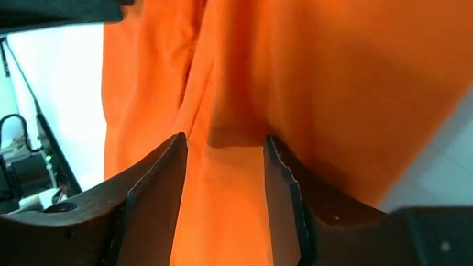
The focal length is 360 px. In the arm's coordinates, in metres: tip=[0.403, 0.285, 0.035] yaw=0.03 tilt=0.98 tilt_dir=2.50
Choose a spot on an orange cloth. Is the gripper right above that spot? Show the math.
Orange cloth: at (324, 13)
Spot straight below the gripper: (234, 138)
Gap right in the image ~ 0.038 m
Gap up in the image ~ 0.055 m
Image right, in the arm's axes = (cos(yaw), sin(yaw)) = (cos(0.03), sin(0.03)) = (1.000, 0.030)
Image up, in the arm's axes = (-sin(yaw), cos(yaw)) = (-0.030, 1.000)
Move = gap right * image right + gap up * image up = 0.038 * (1.000, 0.030) + 0.055 * (-0.030, 1.000) = (0.036, 0.056) m
New position = tip + move = (0.403, 0.285) + (0.036, 0.056) = (0.439, 0.341) m
Length of the move = sqrt(0.036**2 + 0.056**2) = 0.067 m
Lined up (within 0.02 m)? 0.067 >= 0.02, so no
